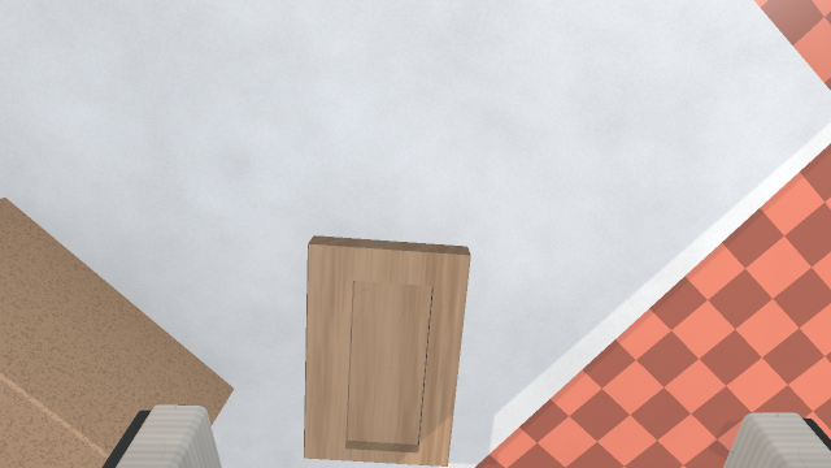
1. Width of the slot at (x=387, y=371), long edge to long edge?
3 centimetres.
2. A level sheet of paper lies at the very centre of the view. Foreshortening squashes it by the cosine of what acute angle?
15 degrees.
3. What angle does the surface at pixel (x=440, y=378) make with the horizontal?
0 degrees.
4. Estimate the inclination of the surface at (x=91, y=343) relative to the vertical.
0 degrees.
